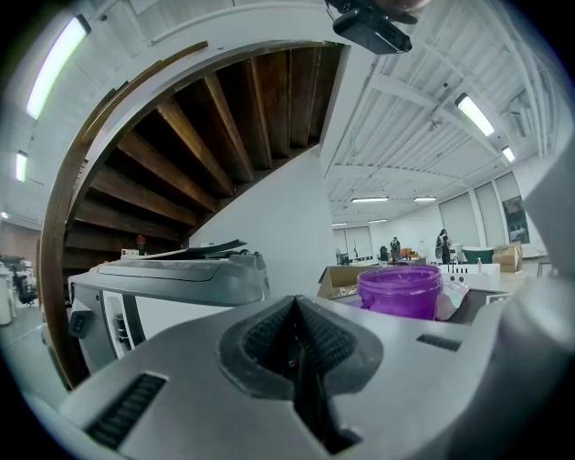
Query: Point (235, 165) vs point (235, 235), which is nearer the lens?
Result: point (235, 165)
Query: Checking: how far is point (272, 178) from my camera right now, in cm?
Result: 162
Query: Need the closer of point (178, 137) and point (414, 215) to the camera.
Result: point (178, 137)
Query: Is point (372, 252) nearer than 1000 cm to the camera or not?
Result: yep
